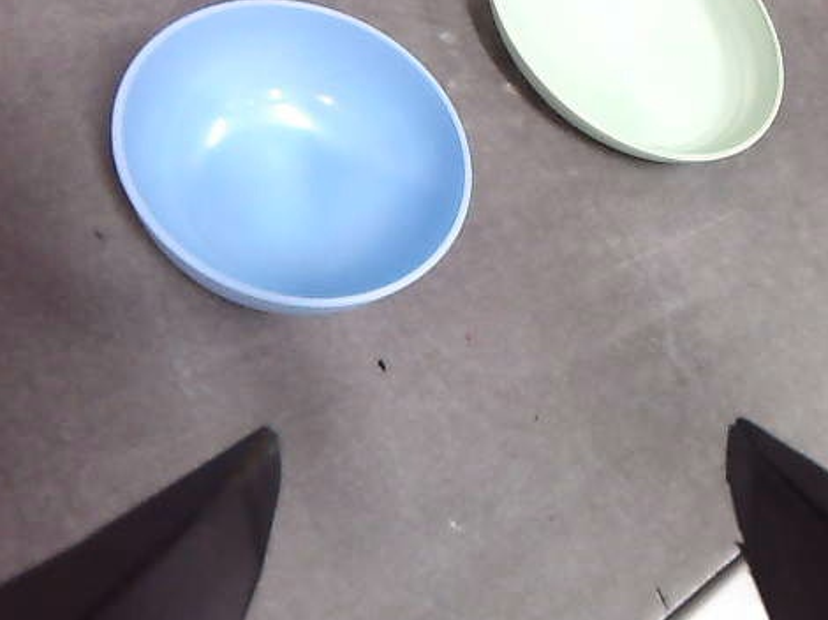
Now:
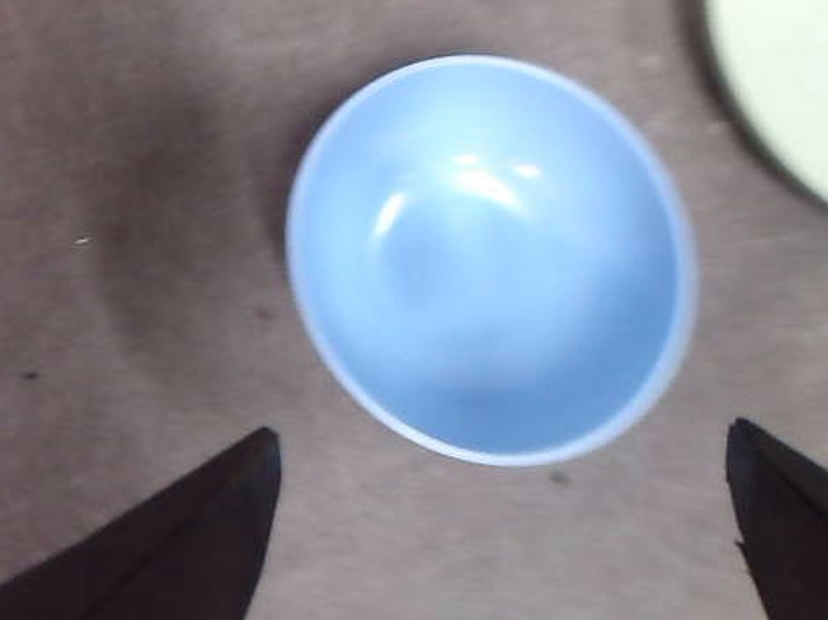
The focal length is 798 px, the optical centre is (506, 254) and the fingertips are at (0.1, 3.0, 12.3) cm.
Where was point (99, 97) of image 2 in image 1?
out of view
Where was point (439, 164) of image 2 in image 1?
[251, 98]
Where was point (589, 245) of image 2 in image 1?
[388, 163]
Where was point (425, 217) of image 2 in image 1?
[242, 142]
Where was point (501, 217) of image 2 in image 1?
[309, 143]
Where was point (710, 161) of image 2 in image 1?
[503, 112]
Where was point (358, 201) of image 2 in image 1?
[180, 124]
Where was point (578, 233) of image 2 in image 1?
[376, 154]
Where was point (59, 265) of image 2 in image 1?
out of view
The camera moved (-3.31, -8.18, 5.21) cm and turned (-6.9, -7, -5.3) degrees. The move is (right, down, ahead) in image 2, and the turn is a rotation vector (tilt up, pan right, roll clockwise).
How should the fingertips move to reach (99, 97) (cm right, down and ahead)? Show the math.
Match in image 1: out of view, so can't triangulate
Depth: about 28.5 cm
Right of the camera = (x - centre x) * depth / focal length = (99 - 506) * 28.5 / 798 = -14.5 cm
Down from the camera = (y - centre y) * depth / focal length = (97 - 254) * 28.5 / 798 = -5.6 cm
From the fingertips = (right, down, depth) - fingertips = (-14.5, -5.6, 28.5) - (0.1, 3.0, 12.3) = (-14.6, -8.6, 16.2) cm
If I closed now, would that point be between the fingertips? no
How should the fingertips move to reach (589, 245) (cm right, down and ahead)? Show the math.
Match in image 1: (388, 163)
Lens distortion: small
With the camera's turn undone = (388, 163) rotated by (6.9, 7, 5.3) degrees = (498, 59)
Disparity in y = 59 - 245 = -186 px
Pixels from centre = 59 - 254 = -195 px
Depth = (focal length * move down - pixels from centre * move ahead) / disparity = (798 * (-8.18) - (-195) * 5.21) / (-186) = (-6527.64 - (-1015.95)) / (-186) = -5511.69 / (-186) = 29.6 cm
Right of the camera = (x - centre x) * depth / focal length = (589 - 506) * 29.6 / 798 = 3.1 cm
Down from the camera = (y - centre y) * depth / focal length = (245 - 254) * 29.6 / 798 = -0.3 cm
From the fingertips = (right, down, depth) - fingertips = (3.1, -0.3, 29.6) - (0.1, 3.0, 12.3) = (3.0, -3.3, 17.3) cm
If I closed now, would that point be between the fingertips? no
